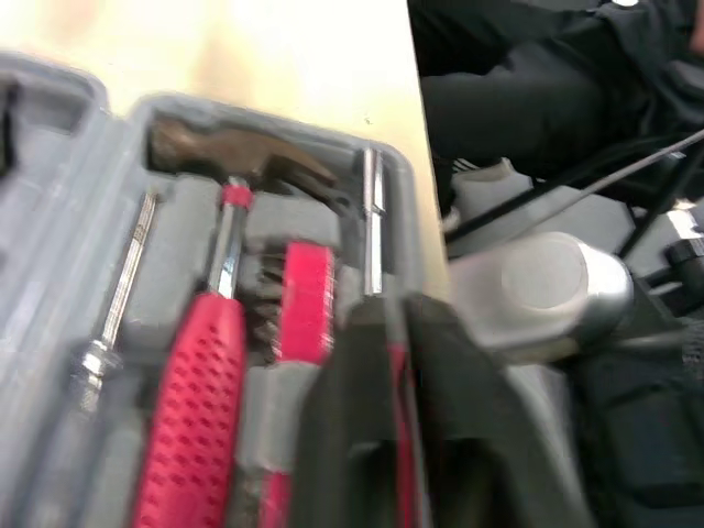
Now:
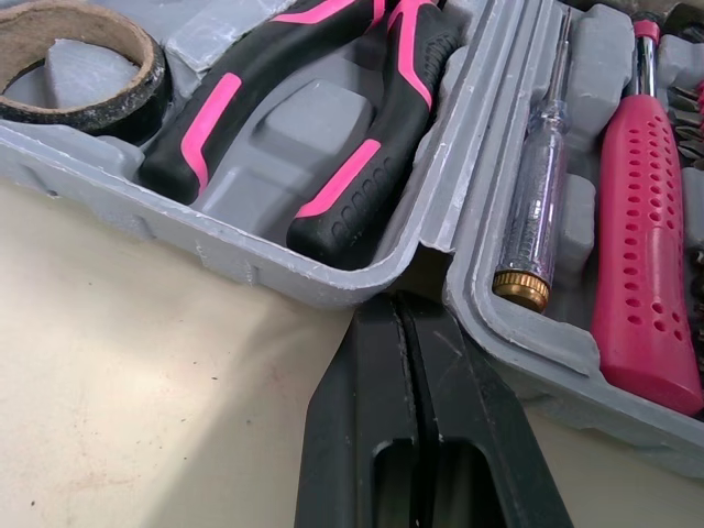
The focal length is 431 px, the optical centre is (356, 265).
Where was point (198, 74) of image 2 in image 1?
out of view
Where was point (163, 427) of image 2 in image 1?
out of view
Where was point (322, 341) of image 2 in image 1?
out of view
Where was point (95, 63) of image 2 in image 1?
out of view
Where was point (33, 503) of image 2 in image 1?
out of view
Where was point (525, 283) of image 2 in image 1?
out of view
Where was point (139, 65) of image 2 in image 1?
out of view
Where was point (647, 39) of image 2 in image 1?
[229, 209]
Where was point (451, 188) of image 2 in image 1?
out of view
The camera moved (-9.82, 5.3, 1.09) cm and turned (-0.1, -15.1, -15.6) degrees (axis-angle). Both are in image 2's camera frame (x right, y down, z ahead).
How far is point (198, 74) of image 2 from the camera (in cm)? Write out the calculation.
Match in image 1: out of view, so can't triangulate
Depth by eye ≈ 10.0 cm
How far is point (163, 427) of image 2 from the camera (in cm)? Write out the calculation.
Match in image 1: out of view, so can't triangulate
Depth by eye ≈ 7.9 cm
